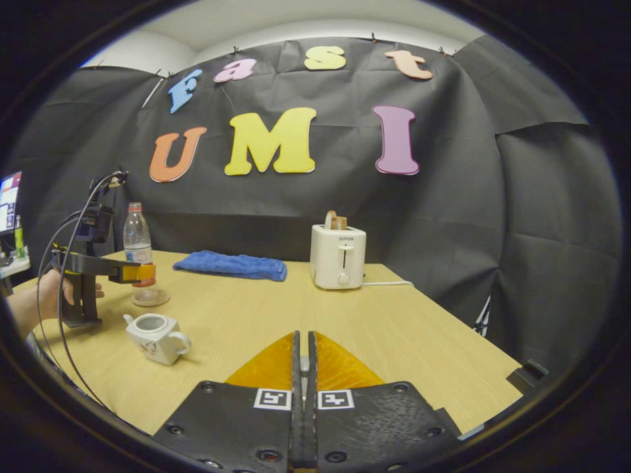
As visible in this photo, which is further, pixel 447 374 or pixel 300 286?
pixel 300 286

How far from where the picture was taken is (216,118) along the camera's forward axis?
0.72 meters

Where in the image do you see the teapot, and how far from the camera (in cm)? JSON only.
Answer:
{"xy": [156, 336], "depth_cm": 16.0}

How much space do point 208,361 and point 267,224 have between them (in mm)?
593

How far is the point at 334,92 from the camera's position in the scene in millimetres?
653

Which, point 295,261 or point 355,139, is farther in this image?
point 295,261

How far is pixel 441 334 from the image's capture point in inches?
11.10

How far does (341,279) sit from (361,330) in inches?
7.68

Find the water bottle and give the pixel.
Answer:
[136,246]

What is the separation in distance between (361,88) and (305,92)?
23.1 cm

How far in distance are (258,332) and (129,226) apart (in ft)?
1.12

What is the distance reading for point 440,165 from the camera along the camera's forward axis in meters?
0.61

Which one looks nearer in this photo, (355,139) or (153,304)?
(153,304)

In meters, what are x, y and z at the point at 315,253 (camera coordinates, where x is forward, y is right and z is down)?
(0.591, -0.001, 0.054)

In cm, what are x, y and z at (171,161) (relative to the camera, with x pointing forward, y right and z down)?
(74.5, -66.7, -40.3)

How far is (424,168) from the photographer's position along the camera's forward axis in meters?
0.62

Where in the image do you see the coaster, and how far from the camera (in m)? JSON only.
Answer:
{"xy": [151, 299], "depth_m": 0.337}

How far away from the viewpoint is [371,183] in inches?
26.60

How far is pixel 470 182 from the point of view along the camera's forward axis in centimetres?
58.6

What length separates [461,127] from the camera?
56.0cm
